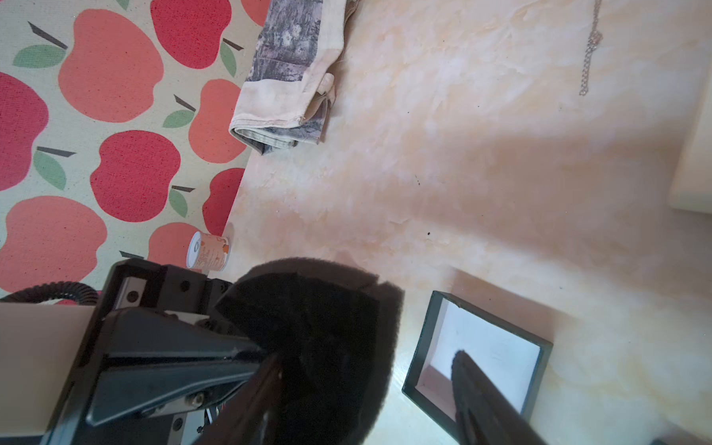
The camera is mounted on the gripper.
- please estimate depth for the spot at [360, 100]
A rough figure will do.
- 40 cm
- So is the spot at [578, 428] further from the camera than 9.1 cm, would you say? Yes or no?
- yes
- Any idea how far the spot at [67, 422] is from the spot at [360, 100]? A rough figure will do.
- 40 cm
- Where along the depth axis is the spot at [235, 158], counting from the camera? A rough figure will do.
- 69 cm
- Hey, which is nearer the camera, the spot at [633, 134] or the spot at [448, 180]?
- the spot at [633, 134]
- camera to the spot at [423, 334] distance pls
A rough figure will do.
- 23 cm
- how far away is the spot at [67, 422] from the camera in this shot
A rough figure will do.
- 10 cm
